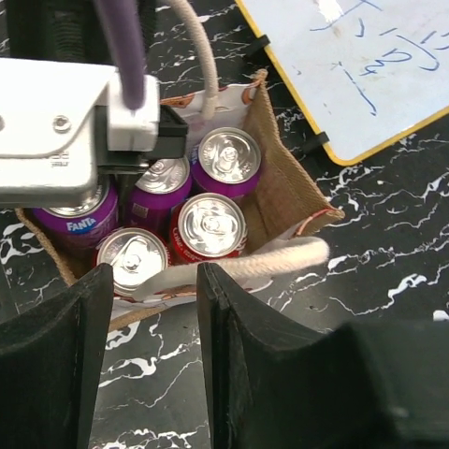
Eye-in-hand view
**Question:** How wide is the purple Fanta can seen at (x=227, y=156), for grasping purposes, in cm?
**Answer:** 6.0 cm

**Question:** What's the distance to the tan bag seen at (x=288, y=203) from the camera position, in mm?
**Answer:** 305 mm

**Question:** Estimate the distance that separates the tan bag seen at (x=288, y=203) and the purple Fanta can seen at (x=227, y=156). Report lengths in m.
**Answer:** 0.065 m

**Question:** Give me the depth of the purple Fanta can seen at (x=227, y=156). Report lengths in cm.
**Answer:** 31.8 cm

